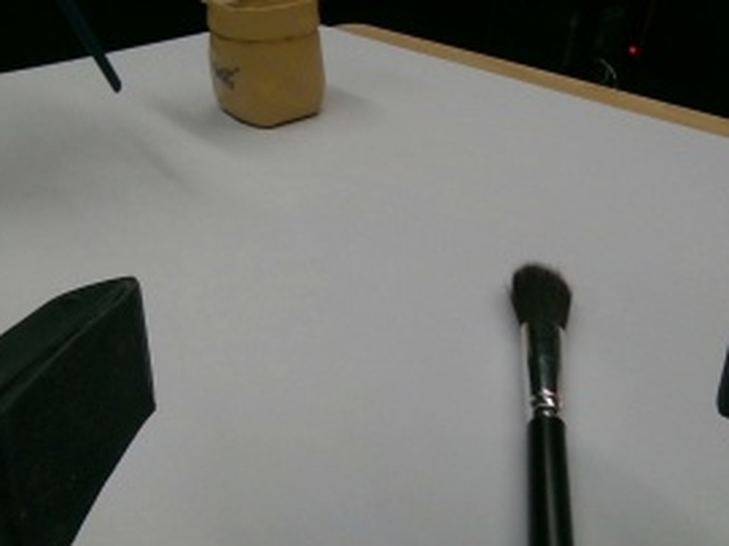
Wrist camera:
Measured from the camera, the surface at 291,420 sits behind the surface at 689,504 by 29 mm.
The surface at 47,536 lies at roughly 67 mm from the camera.
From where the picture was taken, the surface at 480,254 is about 270 mm away.
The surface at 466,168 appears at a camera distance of 344 mm.
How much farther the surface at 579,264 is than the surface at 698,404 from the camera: 68 mm.
